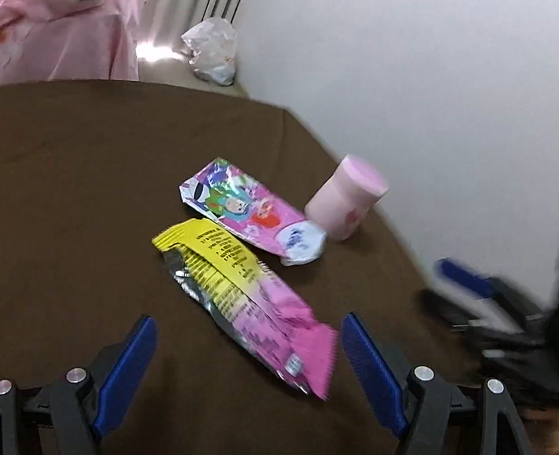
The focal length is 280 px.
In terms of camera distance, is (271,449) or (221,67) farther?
(221,67)

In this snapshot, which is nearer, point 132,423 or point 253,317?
point 132,423

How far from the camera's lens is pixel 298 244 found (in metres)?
0.211

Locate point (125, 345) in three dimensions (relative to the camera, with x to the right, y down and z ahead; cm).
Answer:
(-5.3, 4.0, 8.0)

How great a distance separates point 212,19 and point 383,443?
1.987 m

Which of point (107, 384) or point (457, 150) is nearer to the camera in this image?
point (107, 384)

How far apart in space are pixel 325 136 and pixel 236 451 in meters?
1.040

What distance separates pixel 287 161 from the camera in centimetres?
32.8

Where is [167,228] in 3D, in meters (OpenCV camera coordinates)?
(-0.075, 0.000, 0.178)

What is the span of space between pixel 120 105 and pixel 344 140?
2.678ft

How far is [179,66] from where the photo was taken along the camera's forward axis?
158.4 centimetres

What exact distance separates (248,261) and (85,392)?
0.124m

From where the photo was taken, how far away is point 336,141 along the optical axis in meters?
0.973

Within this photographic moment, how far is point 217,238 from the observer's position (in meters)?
0.171

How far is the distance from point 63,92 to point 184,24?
1942 mm

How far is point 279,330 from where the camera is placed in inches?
5.73

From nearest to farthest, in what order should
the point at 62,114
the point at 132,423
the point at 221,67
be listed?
the point at 132,423, the point at 62,114, the point at 221,67

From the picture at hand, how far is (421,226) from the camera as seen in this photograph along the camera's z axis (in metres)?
0.698

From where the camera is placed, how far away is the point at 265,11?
1283 millimetres

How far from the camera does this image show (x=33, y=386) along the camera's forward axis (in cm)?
7.4

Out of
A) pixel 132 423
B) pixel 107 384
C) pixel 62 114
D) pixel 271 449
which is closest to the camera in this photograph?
pixel 107 384

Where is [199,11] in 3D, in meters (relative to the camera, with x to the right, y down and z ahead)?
(-0.515, -1.585, 1.519)

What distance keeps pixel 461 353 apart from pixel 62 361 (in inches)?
14.22
